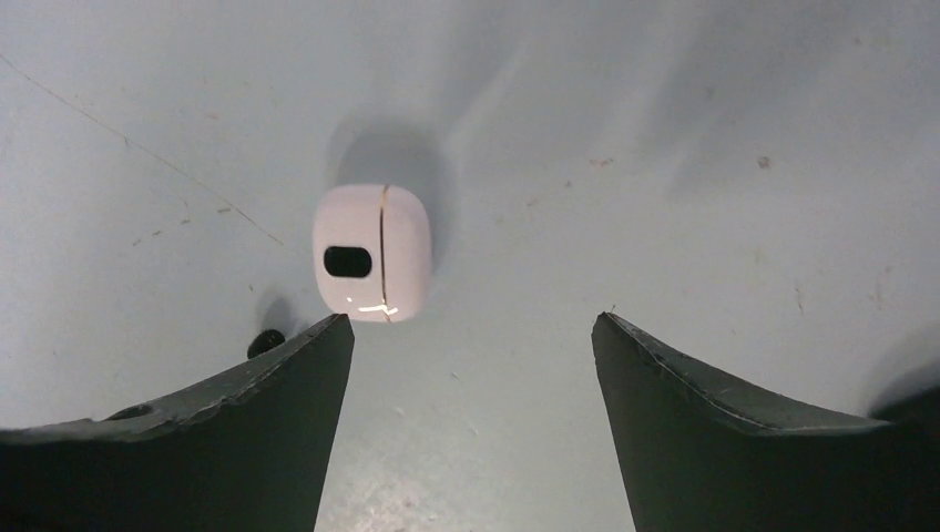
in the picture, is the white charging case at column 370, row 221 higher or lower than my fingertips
higher
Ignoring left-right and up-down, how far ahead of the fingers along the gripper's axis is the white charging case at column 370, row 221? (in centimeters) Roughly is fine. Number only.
4
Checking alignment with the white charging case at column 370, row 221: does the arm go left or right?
left
